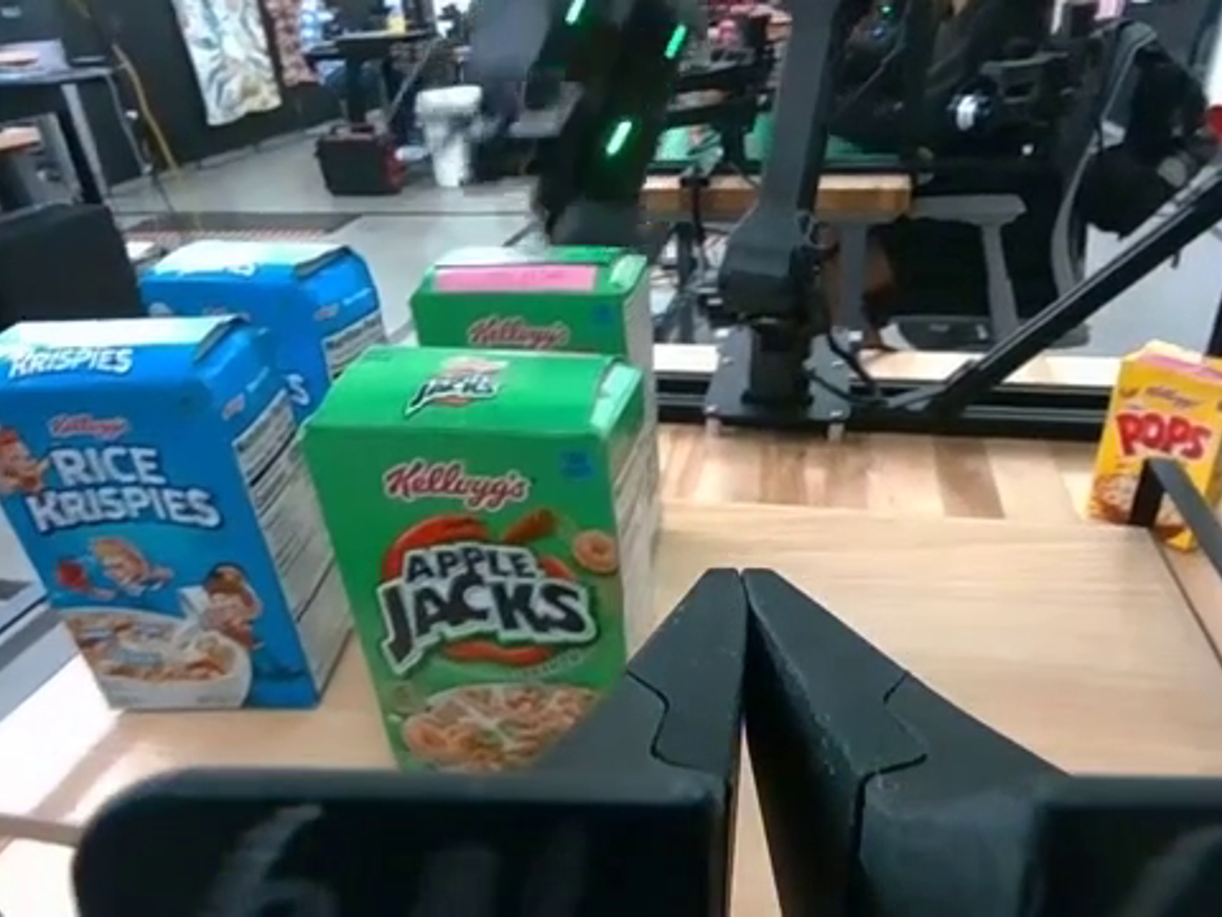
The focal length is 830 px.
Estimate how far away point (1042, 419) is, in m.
0.711
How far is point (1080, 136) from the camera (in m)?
1.741
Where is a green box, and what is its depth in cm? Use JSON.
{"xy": [477, 447], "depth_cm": 18.0}
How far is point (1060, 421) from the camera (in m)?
0.708
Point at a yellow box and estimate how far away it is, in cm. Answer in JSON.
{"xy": [1185, 393], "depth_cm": 54.9}
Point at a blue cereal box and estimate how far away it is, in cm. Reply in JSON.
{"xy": [120, 416], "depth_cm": 21.5}
